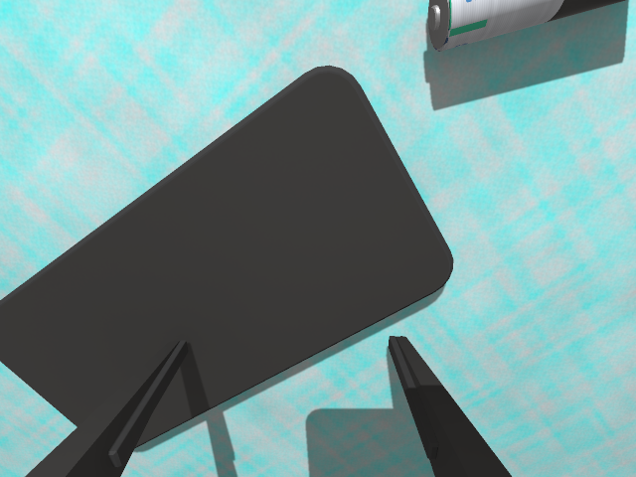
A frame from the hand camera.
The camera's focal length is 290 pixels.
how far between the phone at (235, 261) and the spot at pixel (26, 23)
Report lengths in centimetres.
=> 8.5 cm
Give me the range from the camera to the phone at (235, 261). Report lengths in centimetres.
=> 8.9 cm
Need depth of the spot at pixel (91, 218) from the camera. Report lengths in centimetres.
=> 9.5 cm
